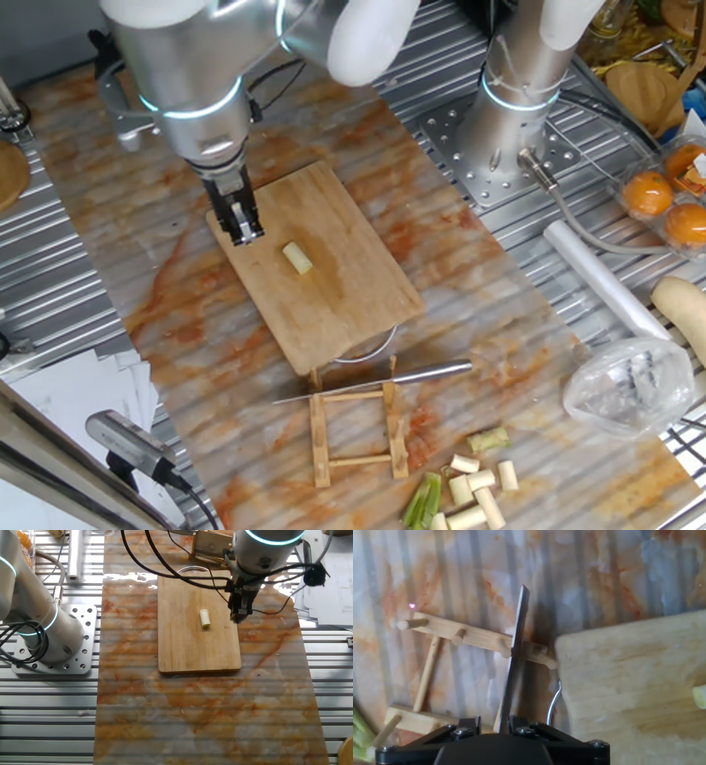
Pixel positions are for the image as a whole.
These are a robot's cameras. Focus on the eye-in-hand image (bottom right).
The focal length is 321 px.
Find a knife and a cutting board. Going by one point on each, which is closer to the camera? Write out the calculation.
Knife: pixel (513, 657), depth ≈ 29.8 cm
Cutting board: pixel (639, 672), depth ≈ 37.1 cm
Compare the depths: 29.8 < 37.1
Answer: knife
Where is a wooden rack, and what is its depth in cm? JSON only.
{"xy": [474, 637], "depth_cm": 36.1}
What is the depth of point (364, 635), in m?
0.366
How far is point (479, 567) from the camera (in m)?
0.369
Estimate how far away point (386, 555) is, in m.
0.362
